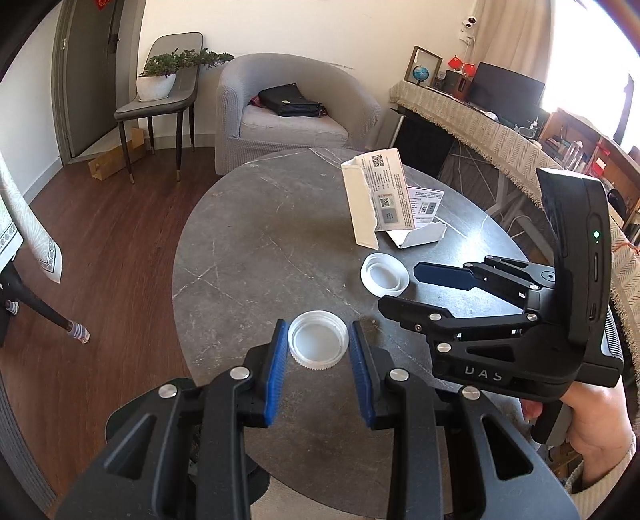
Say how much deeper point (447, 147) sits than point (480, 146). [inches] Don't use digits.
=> twenty-three inches
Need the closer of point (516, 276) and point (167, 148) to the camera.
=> point (516, 276)
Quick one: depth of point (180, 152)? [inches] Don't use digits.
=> thirty-nine inches
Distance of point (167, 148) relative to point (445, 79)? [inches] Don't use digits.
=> seventy-eight inches
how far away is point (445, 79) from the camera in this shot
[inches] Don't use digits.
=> forty-six inches
